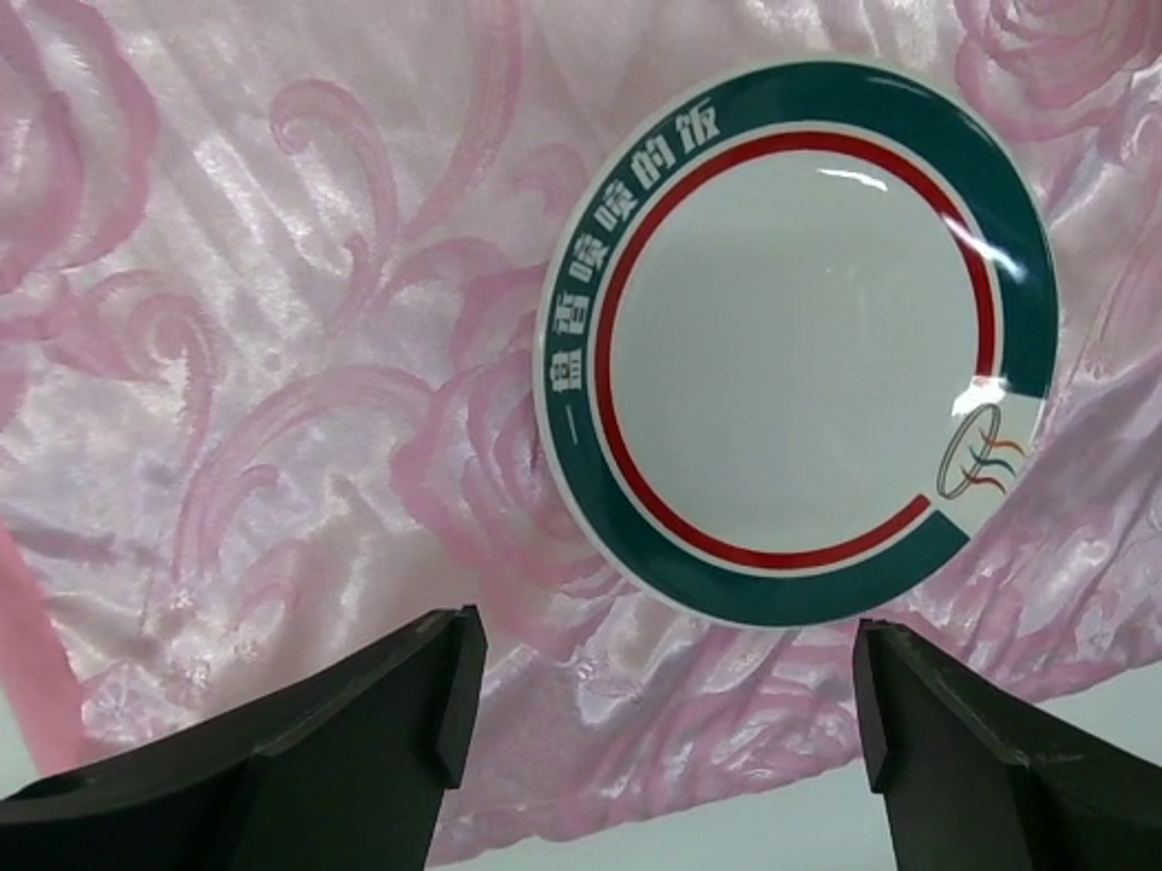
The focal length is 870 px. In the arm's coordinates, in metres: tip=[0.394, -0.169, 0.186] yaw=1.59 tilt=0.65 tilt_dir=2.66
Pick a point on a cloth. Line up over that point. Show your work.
Cloth: at (279, 219)
Spot straight below the gripper: (517, 444)
Gap right in the picture: about -0.066 m
Gap up in the picture: about 0.071 m
Picture right, in the arm's axes = (cos(yaw), sin(yaw)) = (cos(1.59), sin(1.59)) = (-0.019, 1.000)
Picture up, in the arm's axes = (-sin(yaw), cos(yaw)) = (-1.000, -0.019)
Move = gap right * picture right + gap up * picture up = -0.066 * (-0.019, 1.000) + 0.071 * (-1.000, -0.019) = (-0.070, -0.067) m
New position = tip + move = (0.394, -0.169) + (-0.070, -0.067) = (0.324, -0.236) m
Distance to move = sqrt((-0.070)^2 + (-0.067)^2) = 0.097 m
Lined up to begin with (within 0.02 m)? 0.097 >= 0.02, so no
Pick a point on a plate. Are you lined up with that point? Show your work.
Plate: at (798, 315)
Spot straight below the gripper: (517, 444)
Gap right in the picture: about 0.102 m
Gap up in the picture: about 0.041 m
Picture right, in the arm's axes = (cos(yaw), sin(yaw)) = (cos(1.59), sin(1.59)) = (-0.019, 1.000)
Picture up, in the arm's axes = (-sin(yaw), cos(yaw)) = (-1.000, -0.019)
Move = gap right * picture right + gap up * picture up = 0.102 * (-0.019, 1.000) + 0.041 * (-1.000, -0.019) = (-0.043, 0.101) m
New position = tip + move = (0.394, -0.169) + (-0.043, 0.101) = (0.351, -0.068) m
Distance to move = sqrt((-0.043)^2 + 0.101^2) = 0.110 m
Lined up (within 0.02 m)? 0.110 >= 0.02, so no
